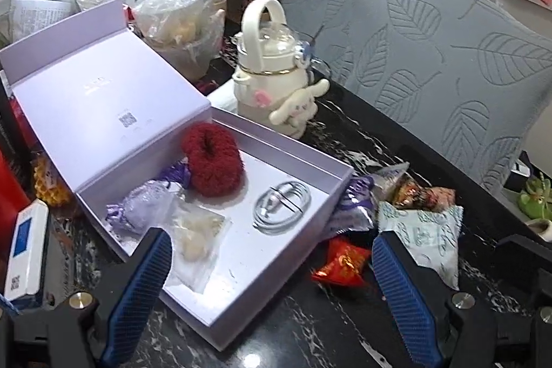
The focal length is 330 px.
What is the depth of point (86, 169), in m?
0.341
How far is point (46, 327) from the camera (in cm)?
6.4
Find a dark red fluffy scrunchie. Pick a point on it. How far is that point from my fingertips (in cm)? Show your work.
Where the fingertips would meet: pixel (267, 231), depth ≈ 13.1 cm
Dark red fluffy scrunchie: pixel (211, 151), depth ≈ 39.7 cm
Ahead = object depth - fingertip depth = 39.7 - 13.1 = 26.6 cm
Right of the fingertips ≈ -6.9 cm
Down from the fingertips ≈ -2.7 cm
Straight-line distance = √(ahead² + right² + down²) = √(26.6² + (-6.9)² + (-2.7)²) = 27.6 cm
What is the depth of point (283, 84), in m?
0.391
